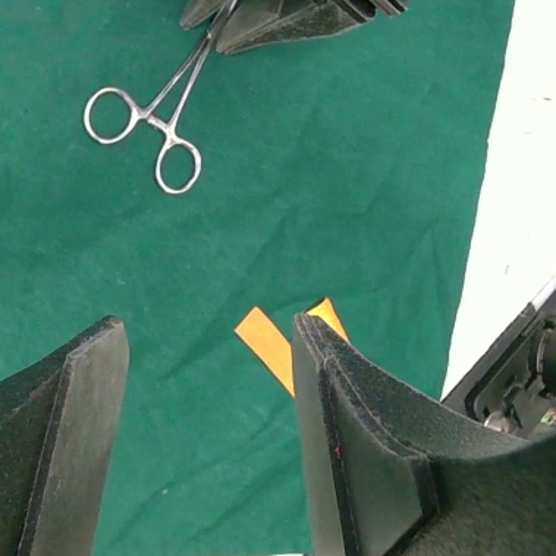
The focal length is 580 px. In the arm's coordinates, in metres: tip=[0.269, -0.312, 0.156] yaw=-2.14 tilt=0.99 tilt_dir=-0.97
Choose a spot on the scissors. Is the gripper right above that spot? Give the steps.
Scissors: at (137, 113)
Going straight down, the gripper lands at: (65, 300)
Error right in the picture ≈ 0.034 m
Error up in the picture ≈ 0.091 m
Picture right, in the arm's axes = (cos(yaw), sin(yaw)) = (cos(-2.14), sin(-2.14)) = (-0.539, -0.842)
Picture up, in the arm's axes = (-sin(yaw), cos(yaw)) = (0.842, -0.539)
Move = error right × picture right + error up × picture up = 0.034 × (-0.539, -0.842) + 0.091 × (0.842, -0.539) = (0.058, -0.078) m
Target = tip + move = (0.269, -0.312) + (0.058, -0.078) = (0.327, -0.390) m
Length of the move = √(0.058² + (-0.078)²) = 0.097 m
Lined up (within 0.02 m)? 0.097 ≥ 0.02, so no
